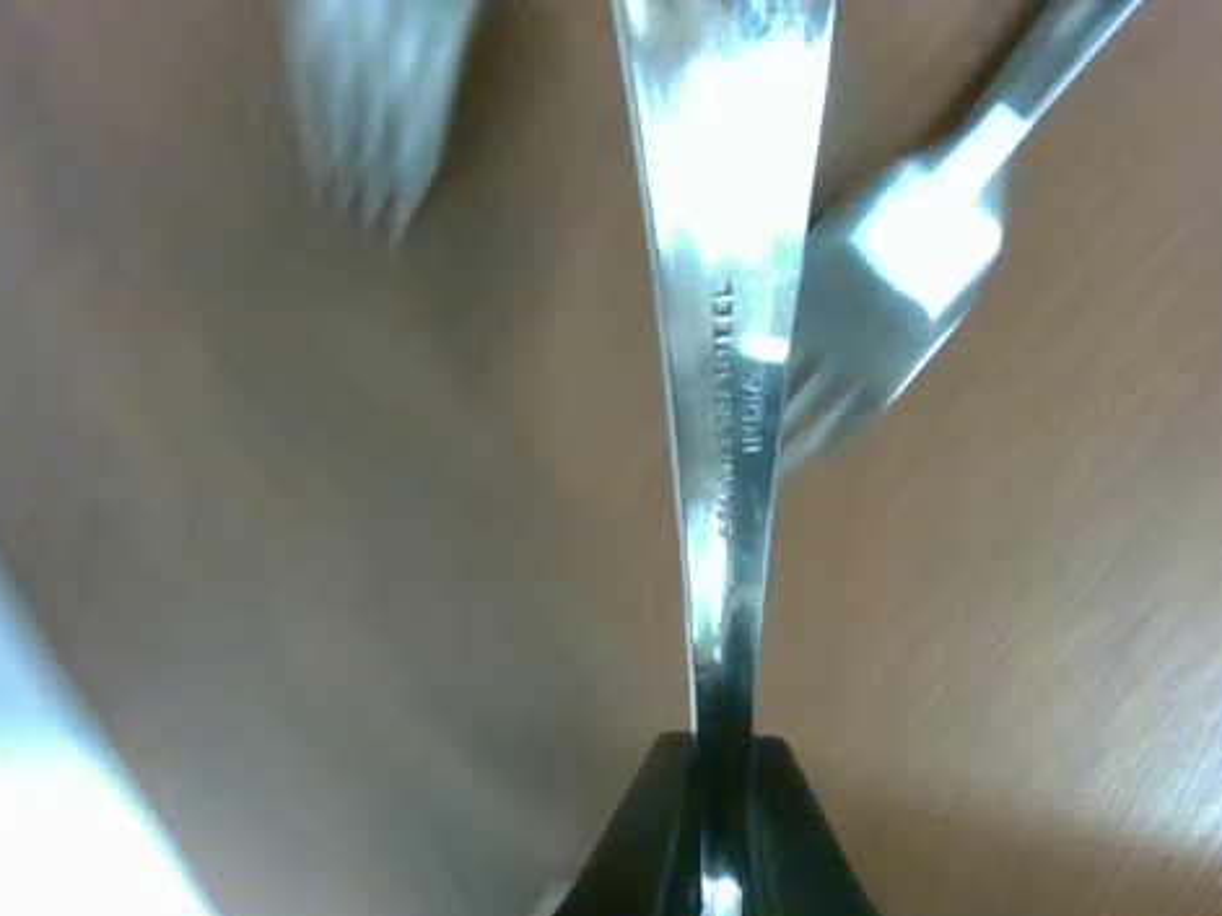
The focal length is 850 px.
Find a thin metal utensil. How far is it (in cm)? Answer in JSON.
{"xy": [909, 242], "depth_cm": 13.6}
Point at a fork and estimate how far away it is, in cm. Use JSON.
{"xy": [377, 50], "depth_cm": 12.9}
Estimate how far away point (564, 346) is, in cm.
16.5
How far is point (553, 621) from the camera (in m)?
0.210
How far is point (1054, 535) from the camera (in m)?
0.159
